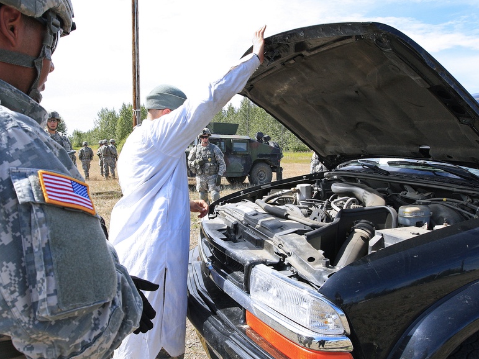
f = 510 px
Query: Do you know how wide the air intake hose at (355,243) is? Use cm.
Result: 9
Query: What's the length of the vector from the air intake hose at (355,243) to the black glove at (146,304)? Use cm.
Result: 88
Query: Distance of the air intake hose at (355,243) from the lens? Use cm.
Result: 193
